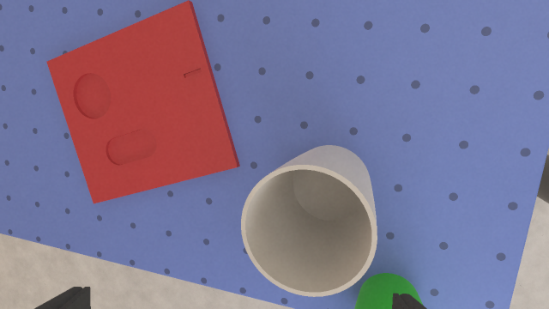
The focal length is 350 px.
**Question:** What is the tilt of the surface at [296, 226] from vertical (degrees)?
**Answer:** 3

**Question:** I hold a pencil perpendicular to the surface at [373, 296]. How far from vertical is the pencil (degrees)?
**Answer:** 86

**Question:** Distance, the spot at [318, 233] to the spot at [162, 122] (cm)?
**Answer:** 20.9

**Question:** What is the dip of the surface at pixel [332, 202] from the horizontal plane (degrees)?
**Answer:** 0

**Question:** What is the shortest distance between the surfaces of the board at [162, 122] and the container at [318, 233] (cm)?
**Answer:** 5.8

